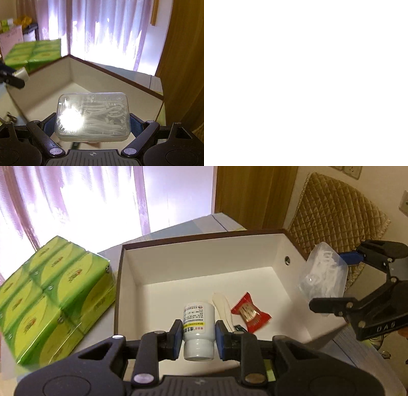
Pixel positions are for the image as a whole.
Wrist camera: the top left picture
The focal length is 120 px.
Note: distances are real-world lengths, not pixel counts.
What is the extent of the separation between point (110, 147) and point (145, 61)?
972 millimetres

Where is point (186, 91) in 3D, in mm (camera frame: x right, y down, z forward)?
(451, 42, 560)

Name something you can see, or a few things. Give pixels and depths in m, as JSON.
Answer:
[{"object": "box", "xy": [110, 77], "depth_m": 0.354}]

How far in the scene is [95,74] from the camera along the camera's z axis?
384mm

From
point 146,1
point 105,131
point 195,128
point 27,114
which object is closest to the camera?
point 105,131

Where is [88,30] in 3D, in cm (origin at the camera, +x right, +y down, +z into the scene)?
(-14.9, -60.4, 134.7)

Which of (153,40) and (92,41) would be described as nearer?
(153,40)

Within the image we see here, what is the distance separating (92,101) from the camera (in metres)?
0.127

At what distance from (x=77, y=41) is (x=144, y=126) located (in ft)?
4.890

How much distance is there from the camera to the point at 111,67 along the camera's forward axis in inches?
23.27

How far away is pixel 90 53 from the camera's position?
1.506 metres

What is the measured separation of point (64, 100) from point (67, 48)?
150.5cm

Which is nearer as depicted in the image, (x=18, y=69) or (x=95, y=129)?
(x=95, y=129)

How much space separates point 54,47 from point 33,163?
531 millimetres

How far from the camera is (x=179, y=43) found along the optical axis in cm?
44.7

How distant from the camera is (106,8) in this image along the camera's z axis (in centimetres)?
117.8

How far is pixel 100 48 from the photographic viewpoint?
146.1 cm

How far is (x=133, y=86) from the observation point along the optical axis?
31.9 cm
